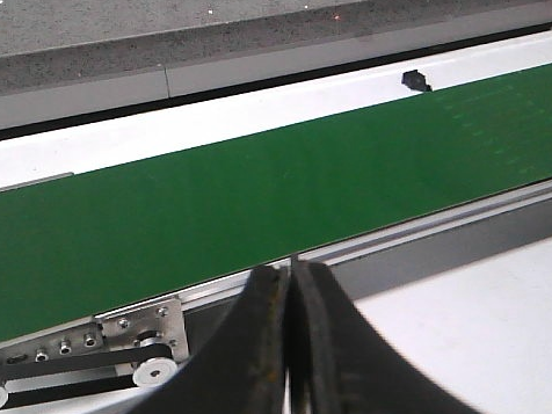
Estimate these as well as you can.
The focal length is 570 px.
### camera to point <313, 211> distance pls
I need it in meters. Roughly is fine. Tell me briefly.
The z-distance from the camera to point <313, 211> is 0.43 meters.

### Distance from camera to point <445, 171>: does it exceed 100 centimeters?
no

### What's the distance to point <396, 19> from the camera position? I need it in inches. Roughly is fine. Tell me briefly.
Looking through the camera, point <396, 19> is about 27 inches away.

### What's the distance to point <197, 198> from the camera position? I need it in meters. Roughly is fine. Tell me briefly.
The estimated depth of point <197, 198> from the camera is 0.44 meters.

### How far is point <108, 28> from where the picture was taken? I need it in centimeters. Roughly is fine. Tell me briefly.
Along the camera's viewing axis, point <108, 28> is 62 centimeters out.

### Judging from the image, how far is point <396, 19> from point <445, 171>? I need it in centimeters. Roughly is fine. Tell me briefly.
The estimated distance from point <445, 171> to point <396, 19> is 31 centimeters.

